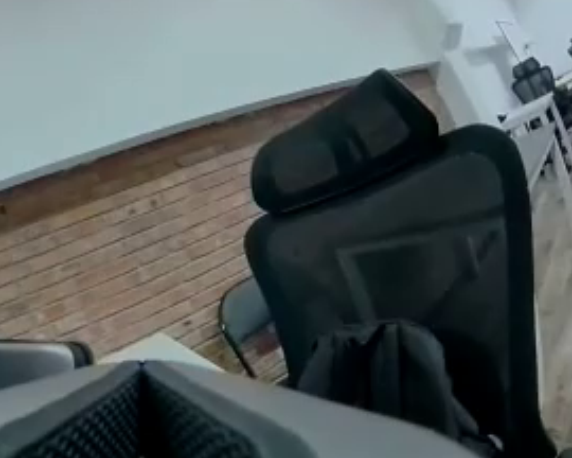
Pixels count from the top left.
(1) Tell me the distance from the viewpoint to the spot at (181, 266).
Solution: 1.111 metres
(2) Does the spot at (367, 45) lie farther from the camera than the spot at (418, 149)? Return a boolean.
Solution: True
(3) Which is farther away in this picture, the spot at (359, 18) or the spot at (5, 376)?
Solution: The spot at (359, 18)
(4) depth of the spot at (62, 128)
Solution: 0.822 metres
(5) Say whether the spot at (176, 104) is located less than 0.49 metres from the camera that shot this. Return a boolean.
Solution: False
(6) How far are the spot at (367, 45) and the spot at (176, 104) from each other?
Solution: 1.323 metres
